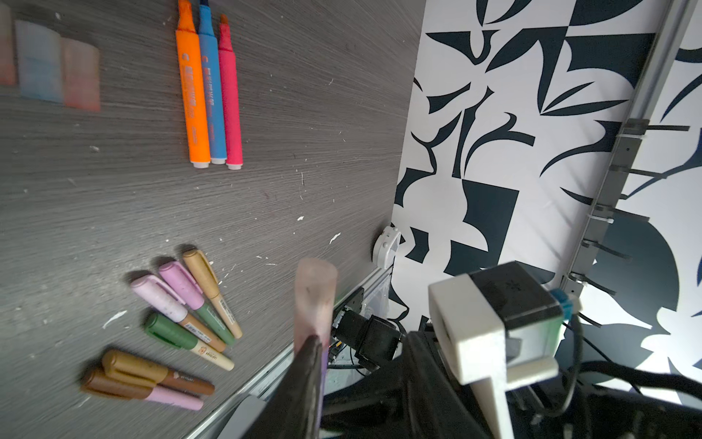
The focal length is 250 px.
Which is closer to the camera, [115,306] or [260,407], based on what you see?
[115,306]

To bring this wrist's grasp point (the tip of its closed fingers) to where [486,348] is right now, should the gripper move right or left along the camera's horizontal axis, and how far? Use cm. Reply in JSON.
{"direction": "right", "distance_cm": 5.0}

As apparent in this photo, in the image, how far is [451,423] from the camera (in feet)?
0.19

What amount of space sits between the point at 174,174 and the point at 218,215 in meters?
0.06

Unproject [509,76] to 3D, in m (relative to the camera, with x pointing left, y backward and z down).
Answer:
(-0.348, -0.569, -0.290)

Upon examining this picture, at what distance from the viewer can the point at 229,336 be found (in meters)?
0.29

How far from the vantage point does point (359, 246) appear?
1.862 ft

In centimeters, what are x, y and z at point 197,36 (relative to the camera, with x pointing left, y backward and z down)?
(12.8, -19.2, -12.7)

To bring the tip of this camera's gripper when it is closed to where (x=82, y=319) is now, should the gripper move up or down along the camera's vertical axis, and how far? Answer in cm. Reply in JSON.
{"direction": "down", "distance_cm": 2.6}

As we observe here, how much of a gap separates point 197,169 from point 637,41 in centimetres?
76.2

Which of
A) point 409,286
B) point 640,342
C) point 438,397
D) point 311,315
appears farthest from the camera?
point 409,286

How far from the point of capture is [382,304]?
0.76 meters

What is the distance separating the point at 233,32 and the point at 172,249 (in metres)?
0.20

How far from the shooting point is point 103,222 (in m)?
0.18

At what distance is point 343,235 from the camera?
49.2 centimetres

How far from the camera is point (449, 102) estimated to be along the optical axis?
2.110 ft

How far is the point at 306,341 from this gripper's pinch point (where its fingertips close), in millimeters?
21

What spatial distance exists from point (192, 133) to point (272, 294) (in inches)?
8.94

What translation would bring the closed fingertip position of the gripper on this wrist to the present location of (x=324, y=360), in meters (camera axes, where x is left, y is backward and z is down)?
(0.013, -0.003, 0.005)

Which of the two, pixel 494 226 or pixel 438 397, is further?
pixel 494 226

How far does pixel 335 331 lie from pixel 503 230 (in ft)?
1.56

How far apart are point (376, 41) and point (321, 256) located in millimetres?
369

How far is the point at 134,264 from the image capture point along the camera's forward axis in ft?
0.66

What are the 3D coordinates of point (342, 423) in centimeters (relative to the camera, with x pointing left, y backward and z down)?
(1.0, -13.8, 11.3)

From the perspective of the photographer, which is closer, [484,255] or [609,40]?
[609,40]

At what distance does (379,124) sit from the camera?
515 millimetres

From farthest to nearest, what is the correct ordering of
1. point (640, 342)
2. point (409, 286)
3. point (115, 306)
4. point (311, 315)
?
point (409, 286)
point (640, 342)
point (115, 306)
point (311, 315)
